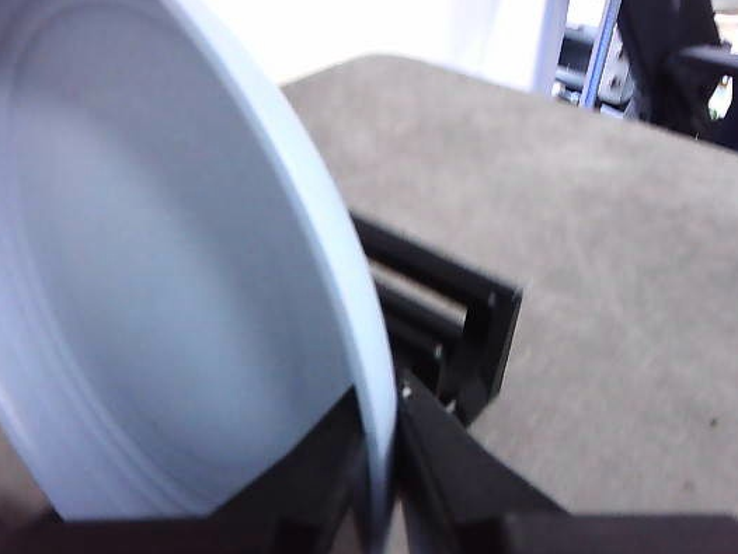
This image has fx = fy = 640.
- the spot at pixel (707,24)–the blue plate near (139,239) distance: 157.7 cm
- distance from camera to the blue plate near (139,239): 16.7 cm
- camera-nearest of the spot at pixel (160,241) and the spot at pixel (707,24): the spot at pixel (160,241)
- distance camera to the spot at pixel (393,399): 11.4 cm
